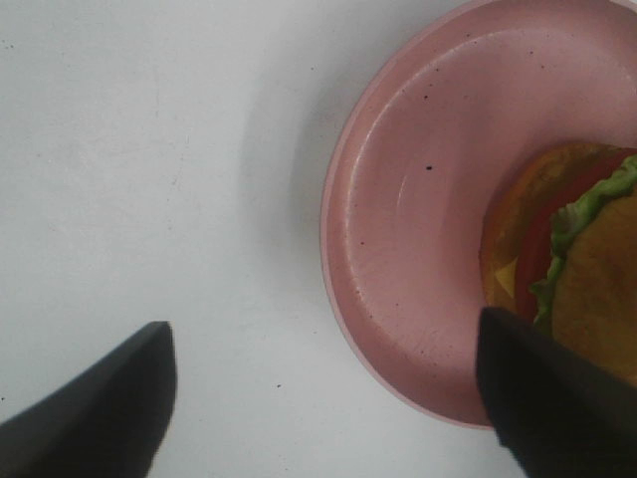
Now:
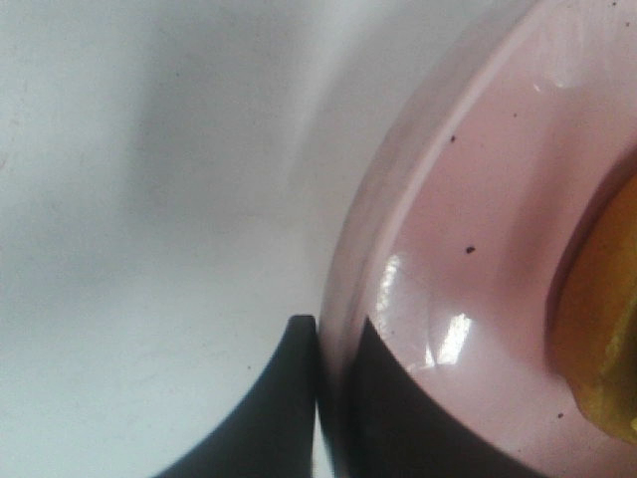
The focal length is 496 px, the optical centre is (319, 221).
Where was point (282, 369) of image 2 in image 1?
on the gripper
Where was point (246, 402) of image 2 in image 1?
on the gripper
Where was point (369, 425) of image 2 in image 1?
on the gripper
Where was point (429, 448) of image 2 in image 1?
on the gripper
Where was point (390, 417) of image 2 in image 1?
on the gripper
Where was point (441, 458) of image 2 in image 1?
on the gripper
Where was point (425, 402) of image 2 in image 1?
on the gripper
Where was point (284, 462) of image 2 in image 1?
on the gripper
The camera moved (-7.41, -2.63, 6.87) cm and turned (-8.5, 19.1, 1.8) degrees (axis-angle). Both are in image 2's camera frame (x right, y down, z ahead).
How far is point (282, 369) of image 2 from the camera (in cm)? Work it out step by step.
In image 1: it moves with the camera, so can't triangulate
Estimated depth ~ 8.9 cm
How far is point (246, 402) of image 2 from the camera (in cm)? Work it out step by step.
In image 1: it moves with the camera, so can't triangulate
Estimated depth ~ 7.8 cm
